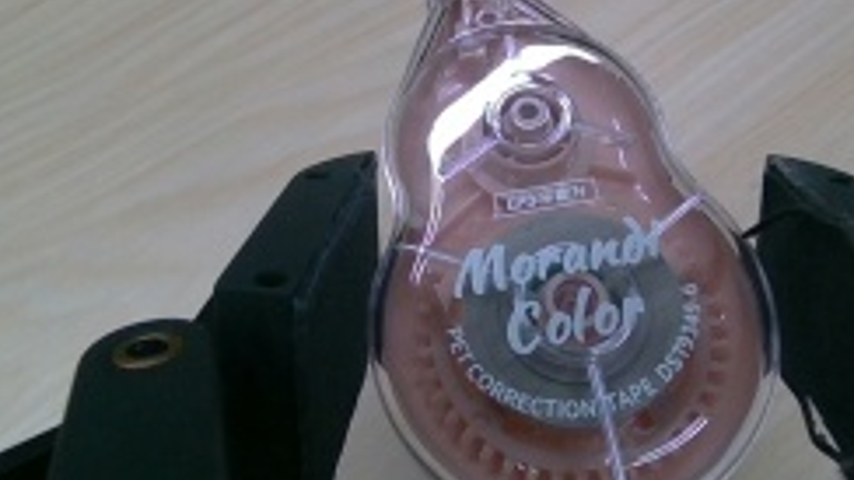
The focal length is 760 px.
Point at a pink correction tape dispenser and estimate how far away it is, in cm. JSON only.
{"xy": [575, 324], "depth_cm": 7.7}
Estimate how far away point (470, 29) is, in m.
0.101
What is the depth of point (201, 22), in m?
0.210
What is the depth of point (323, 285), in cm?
7.6
